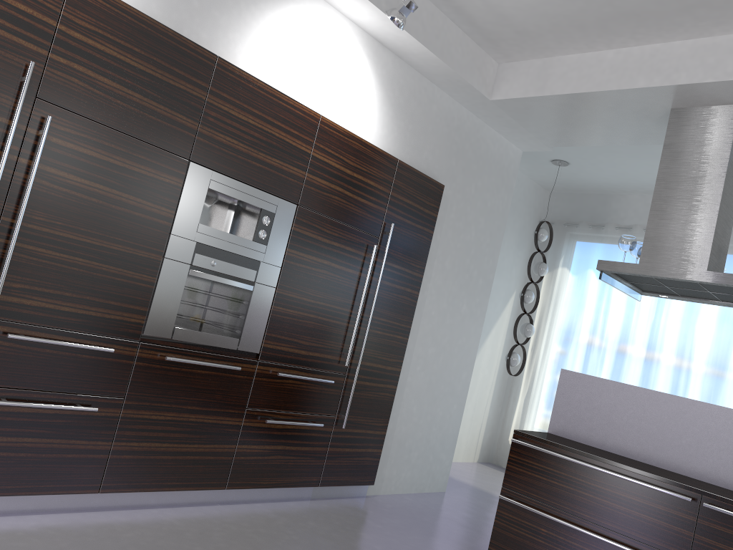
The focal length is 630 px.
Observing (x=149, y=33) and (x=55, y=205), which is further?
(x=149, y=33)

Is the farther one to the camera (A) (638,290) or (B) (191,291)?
(A) (638,290)

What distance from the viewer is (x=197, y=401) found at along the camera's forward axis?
363 cm

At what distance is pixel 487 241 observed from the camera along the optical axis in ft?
18.7

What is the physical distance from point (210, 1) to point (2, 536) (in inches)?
111

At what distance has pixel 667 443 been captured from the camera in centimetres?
384

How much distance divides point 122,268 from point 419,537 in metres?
2.56

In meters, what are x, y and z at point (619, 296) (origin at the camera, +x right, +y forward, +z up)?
(2.86, 7.18, -0.24)

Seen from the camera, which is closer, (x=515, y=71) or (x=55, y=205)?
(x=55, y=205)

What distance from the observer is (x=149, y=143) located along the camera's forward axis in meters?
3.25

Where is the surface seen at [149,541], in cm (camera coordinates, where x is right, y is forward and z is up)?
(-105, 309, -129)

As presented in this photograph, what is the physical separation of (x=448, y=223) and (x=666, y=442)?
2313mm

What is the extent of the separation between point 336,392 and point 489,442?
400 centimetres

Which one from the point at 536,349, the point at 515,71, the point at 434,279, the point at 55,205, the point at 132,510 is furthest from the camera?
the point at 536,349

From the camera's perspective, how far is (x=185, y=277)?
3.48 metres

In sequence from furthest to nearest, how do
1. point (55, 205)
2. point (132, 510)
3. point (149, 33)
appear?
point (132, 510), point (149, 33), point (55, 205)

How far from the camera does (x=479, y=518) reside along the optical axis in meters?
5.06

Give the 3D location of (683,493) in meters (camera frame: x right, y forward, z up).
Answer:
(1.65, 3.30, -1.13)

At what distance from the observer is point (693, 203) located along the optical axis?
13.5 feet

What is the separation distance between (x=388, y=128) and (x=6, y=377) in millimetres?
2909

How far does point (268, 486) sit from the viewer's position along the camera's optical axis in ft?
13.4

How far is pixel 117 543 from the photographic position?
2.97 m

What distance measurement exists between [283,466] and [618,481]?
2.05 metres
